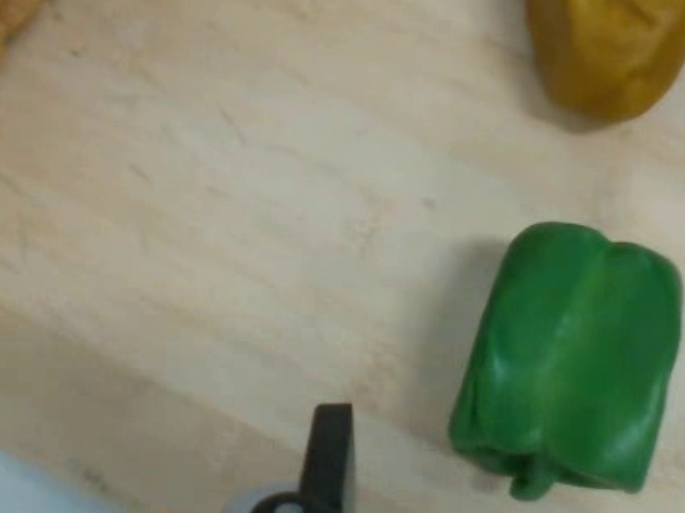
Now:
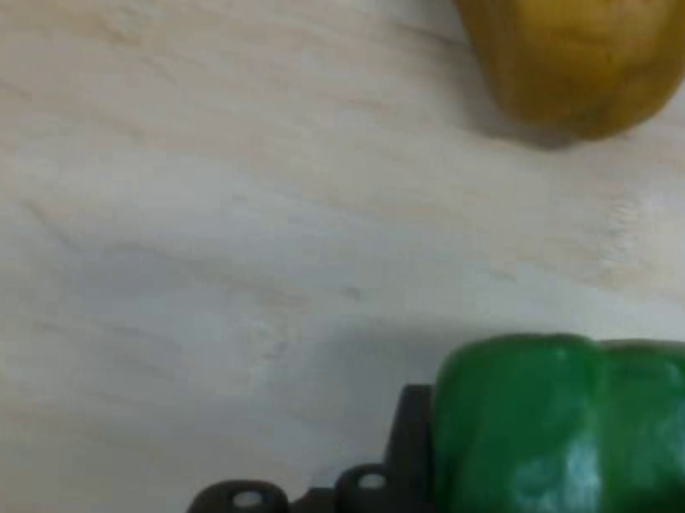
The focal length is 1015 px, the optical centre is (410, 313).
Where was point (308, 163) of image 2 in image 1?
[414, 116]
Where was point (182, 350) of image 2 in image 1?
[308, 223]
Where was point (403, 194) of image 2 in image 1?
[473, 146]
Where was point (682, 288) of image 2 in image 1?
[649, 238]
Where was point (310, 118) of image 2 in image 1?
[420, 88]
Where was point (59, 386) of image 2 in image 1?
[221, 233]
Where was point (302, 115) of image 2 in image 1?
[415, 85]
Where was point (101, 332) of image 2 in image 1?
[256, 202]
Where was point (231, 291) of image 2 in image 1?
[347, 190]
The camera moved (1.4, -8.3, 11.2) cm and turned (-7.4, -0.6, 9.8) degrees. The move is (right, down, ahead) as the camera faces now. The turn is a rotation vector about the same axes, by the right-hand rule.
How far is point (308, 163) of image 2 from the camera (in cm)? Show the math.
Same point in image 1: (414, 116)
Lens distortion: small
With the camera's turn undone = (414, 116) rotated by (7.4, 0.6, -9.8) degrees = (379, -22)
Disparity in y = -22 - 163 = -185 px
Pixels from centre = -22 - 313 = -335 px
Depth = (focal length * move down - pixels from centre * move ahead) / disparity = (1015 * (-8.3) - (-335) * 11.2) / (-185) = (-8424.5 - (-3752)) / (-185) = -4672.5 / (-185) = 25.3 cm
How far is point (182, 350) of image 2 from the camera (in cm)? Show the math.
Same point in image 1: (308, 223)
Lens distortion: small
With the camera's turn undone = (308, 223) rotated by (7.4, 0.6, -9.8) degrees = (291, 108)
Disparity in y = 108 - 350 = -242 px
Pixels from centre = 108 - 313 = -205 px
Depth = (focal length * move down - pixels from centre * move ahead) / disparity = (1015 * (-8.3) - (-205) * 11.2) / (-242) = (-8424.5 - (-2296)) / (-242) = -6128.5 / (-242) = 25.3 cm
